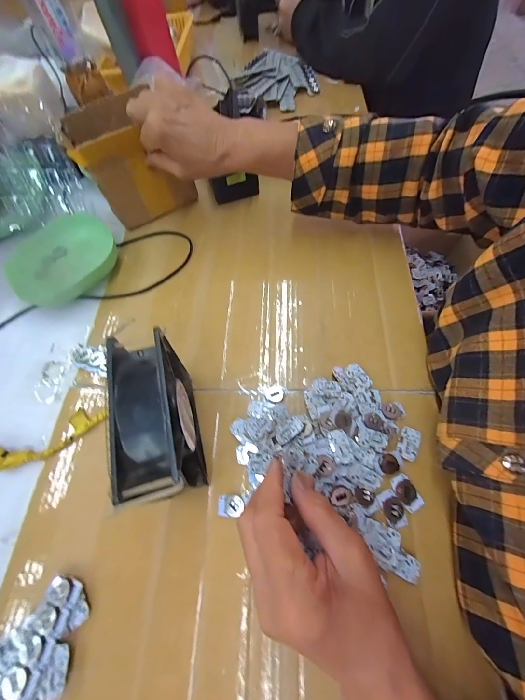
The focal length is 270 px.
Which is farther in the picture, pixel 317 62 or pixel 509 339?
pixel 317 62

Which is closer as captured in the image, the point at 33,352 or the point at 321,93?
the point at 33,352

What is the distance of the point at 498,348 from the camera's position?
0.723 ft

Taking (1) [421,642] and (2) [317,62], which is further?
(2) [317,62]

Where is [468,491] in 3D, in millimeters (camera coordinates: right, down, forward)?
(157, 108, 206)

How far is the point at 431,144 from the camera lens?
27.1 centimetres

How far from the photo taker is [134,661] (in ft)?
0.76

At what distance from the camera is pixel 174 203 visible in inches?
16.56

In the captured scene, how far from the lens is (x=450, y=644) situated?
21.3 centimetres

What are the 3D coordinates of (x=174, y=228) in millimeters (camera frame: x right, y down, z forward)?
(-136, -189, 417)

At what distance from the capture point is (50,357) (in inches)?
13.28

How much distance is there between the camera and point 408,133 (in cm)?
27.7

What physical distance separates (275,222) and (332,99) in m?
0.39

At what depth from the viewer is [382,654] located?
0.505 feet

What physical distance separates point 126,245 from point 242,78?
486mm

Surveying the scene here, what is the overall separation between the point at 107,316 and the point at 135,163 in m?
0.20

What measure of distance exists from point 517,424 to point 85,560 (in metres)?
0.38

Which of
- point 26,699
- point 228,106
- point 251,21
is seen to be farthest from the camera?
point 251,21

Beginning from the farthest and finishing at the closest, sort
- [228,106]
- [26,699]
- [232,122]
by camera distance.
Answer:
[228,106]
[232,122]
[26,699]

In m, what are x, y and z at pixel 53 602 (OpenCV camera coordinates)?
(-0.176, 0.213, 0.227)

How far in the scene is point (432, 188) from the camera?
11.07 inches

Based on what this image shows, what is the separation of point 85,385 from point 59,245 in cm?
24.1

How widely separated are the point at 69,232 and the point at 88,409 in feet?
0.93
